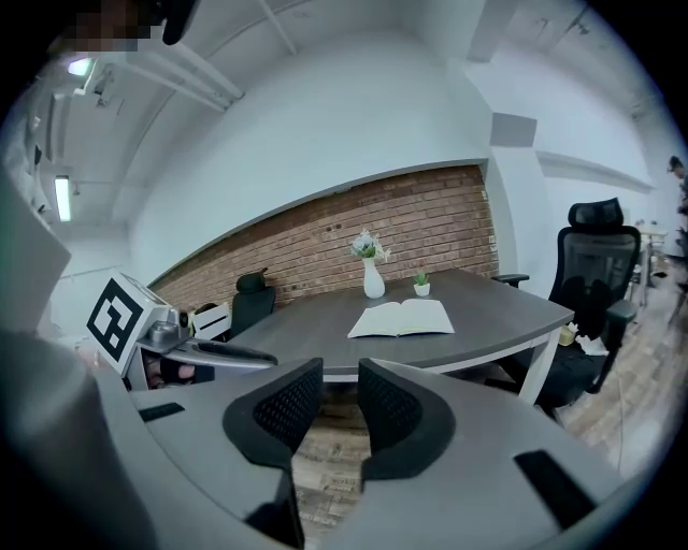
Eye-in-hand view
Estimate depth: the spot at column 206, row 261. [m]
1.409 m.

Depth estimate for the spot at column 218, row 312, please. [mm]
1163 mm.

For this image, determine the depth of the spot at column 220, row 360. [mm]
115 mm.

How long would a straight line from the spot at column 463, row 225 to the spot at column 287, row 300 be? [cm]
140.2 cm.

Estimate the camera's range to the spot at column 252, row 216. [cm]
107.2 cm.

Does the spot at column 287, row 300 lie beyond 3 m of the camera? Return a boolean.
False

